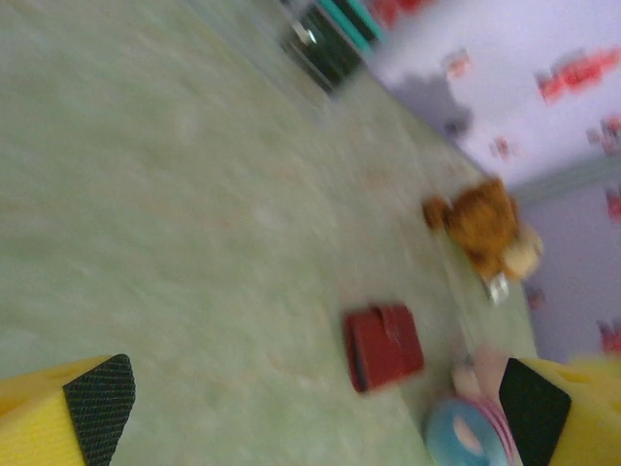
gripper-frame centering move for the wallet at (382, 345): 6.7 centimeters to the right; 20.9 centimeters down
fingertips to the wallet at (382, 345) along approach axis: 20.8 centimeters
